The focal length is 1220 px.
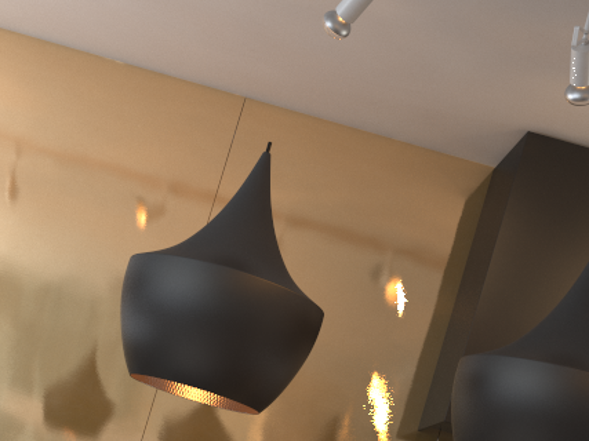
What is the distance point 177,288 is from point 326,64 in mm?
2207

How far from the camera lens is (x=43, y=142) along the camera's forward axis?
4.79 metres

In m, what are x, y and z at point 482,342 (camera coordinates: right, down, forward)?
(0.64, 0.42, 4.27)

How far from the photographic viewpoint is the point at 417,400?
184 inches

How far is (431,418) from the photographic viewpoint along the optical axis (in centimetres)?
445

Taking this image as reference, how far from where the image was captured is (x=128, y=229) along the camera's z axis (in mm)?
4738

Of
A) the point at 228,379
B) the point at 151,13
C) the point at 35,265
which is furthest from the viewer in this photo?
the point at 35,265

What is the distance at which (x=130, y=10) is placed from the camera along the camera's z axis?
4377 millimetres

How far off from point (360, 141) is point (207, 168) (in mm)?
599

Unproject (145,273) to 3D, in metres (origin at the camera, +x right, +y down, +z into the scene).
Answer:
(-0.28, 0.10, 2.35)

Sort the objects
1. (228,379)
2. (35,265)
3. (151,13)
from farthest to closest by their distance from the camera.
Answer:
(35,265)
(151,13)
(228,379)

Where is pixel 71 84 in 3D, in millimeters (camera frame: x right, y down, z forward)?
(-873, -530, 4851)

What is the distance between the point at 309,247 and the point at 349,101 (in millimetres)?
561

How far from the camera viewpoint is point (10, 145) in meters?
4.77

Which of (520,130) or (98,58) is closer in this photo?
(520,130)

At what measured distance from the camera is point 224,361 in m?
2.29

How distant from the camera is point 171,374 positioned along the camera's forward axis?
230cm

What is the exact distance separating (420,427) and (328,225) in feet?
2.79

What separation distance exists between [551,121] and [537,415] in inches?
86.4

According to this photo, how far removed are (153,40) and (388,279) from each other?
125cm

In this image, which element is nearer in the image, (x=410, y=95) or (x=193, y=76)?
(x=410, y=95)

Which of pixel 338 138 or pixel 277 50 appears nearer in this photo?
pixel 277 50

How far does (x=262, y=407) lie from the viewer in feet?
7.87
